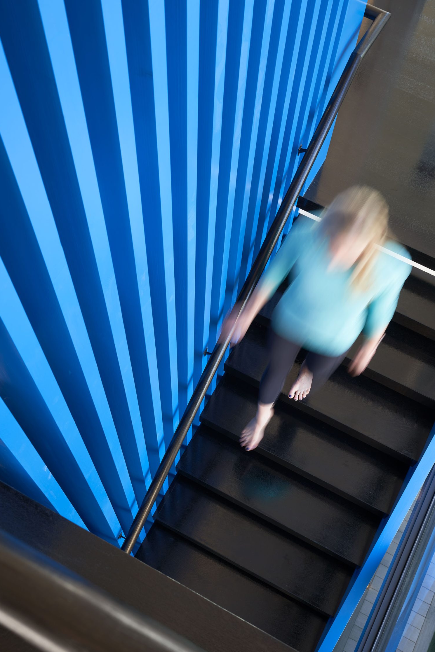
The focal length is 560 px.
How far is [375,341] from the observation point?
9.86 feet

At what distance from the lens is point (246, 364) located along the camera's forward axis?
3909mm

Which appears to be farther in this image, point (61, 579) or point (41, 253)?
point (41, 253)

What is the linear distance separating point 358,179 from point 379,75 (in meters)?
1.48

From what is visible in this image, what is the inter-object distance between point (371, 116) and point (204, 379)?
9.78ft

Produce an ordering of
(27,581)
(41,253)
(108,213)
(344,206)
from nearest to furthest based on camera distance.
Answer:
(27,581), (41,253), (108,213), (344,206)

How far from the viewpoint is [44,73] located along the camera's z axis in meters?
1.09

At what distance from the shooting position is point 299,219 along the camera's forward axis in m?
4.16

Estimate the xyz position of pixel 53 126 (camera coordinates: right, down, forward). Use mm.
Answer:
(-341, -415, 1173)

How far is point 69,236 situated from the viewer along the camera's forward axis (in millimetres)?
1421

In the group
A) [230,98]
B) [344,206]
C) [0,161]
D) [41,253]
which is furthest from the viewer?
[344,206]

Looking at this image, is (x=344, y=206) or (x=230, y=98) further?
(x=344, y=206)

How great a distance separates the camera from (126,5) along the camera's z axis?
1.29 metres

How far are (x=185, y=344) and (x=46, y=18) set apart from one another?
1910mm

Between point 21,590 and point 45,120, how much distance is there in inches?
39.5

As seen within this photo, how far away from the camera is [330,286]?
269 cm

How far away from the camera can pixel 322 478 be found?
3730mm

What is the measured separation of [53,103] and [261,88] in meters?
1.48

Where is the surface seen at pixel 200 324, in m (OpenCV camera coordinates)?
(-0.09, -0.01, 3.00)

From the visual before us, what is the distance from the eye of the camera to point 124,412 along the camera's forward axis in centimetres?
228

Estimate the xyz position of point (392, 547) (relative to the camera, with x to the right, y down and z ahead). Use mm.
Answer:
(2012, 2544, 6292)

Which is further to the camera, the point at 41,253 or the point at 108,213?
the point at 108,213

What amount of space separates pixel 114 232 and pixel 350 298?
1.45m
